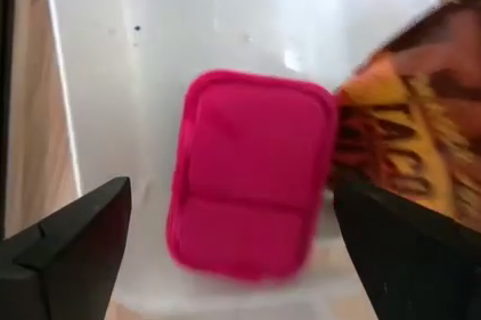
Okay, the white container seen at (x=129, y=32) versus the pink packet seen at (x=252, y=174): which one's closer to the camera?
The pink packet
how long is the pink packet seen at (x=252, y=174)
Roughly 6.5 centimeters
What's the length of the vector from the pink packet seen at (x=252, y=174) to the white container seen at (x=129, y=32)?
Roughly 12.0 centimeters
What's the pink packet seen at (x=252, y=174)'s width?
Roughly 4.6 centimeters
